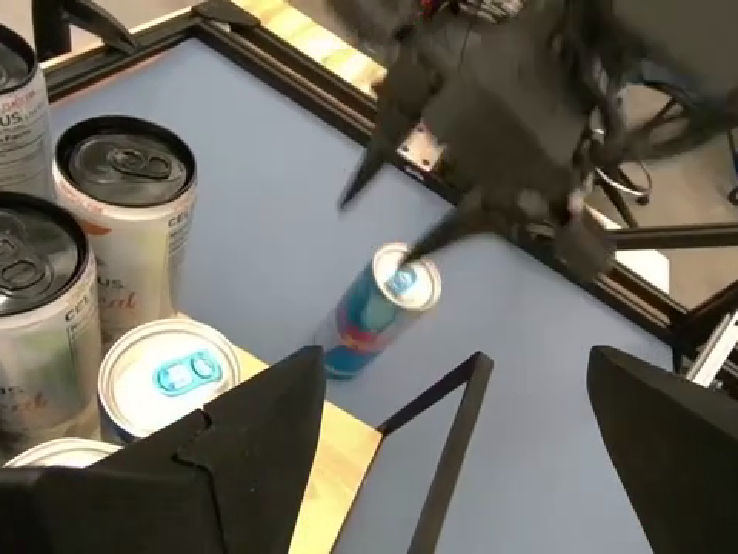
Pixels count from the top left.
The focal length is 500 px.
The range from the camera to the spot at (17, 402) is 22 cm.
The range from the camera to the spot at (99, 214) is 22 cm.
The range from the camera to the spot at (672, 433) is 7 cm.
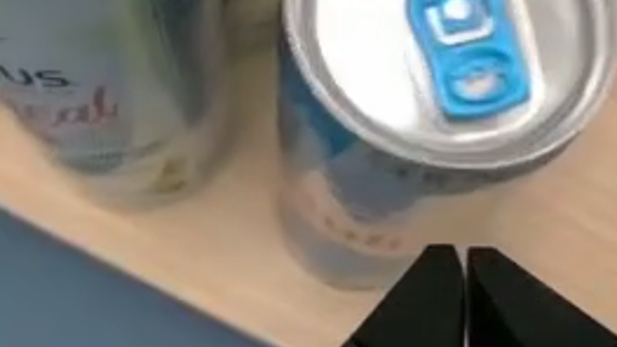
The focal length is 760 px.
The range from the camera to the spot at (402, 90) is 11 cm.
The range from the camera to the spot at (446, 341) is 7 cm.
The range from the camera to the spot at (465, 125) is 11 cm.
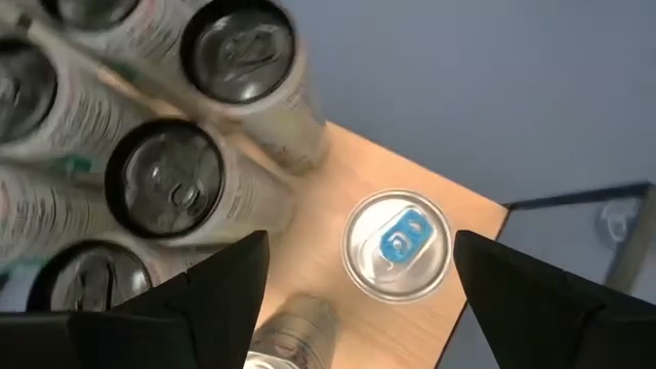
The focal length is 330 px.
The range from the camera to the spot at (638, 60) is 38 cm.
The range from the camera to the spot at (410, 46) is 40 cm.
The range from the camera to the spot at (23, 85) is 15 cm.
